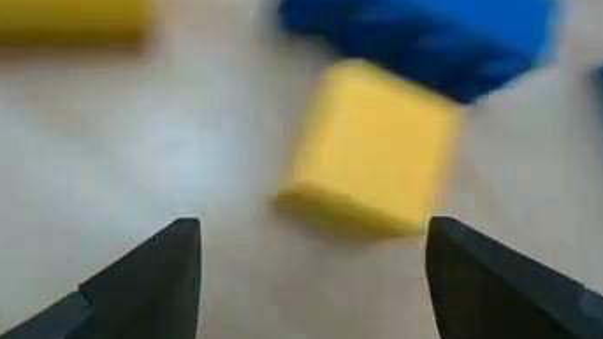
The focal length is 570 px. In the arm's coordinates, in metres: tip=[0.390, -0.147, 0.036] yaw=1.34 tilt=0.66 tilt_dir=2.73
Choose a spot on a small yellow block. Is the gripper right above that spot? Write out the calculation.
Small yellow block: pixel (368, 178)
Spot straight below the gripper: (277, 261)
Error right in the picture ≈ 0.015 m
Error up in the picture ≈ 0.016 m
Picture right, in the arm's axes = (cos(yaw), sin(yaw)) = (cos(1.34), sin(1.34)) = (0.229, 0.973)
Picture up, in the arm's axes = (-sin(yaw), cos(yaw)) = (-0.973, 0.229)
Move = error right × picture right + error up × picture up = 0.015 × (0.229, 0.973) + 0.016 × (-0.973, 0.229) = (-0.012, 0.018) m
Goal = tip + move = (0.390, -0.147) + (-0.012, 0.018) = (0.378, -0.129) m
Length of the move = √((-0.012)² + 0.018²) = 0.022 m
Lined up (within 0.02 m)? 0.022 ≥ 0.02, so no
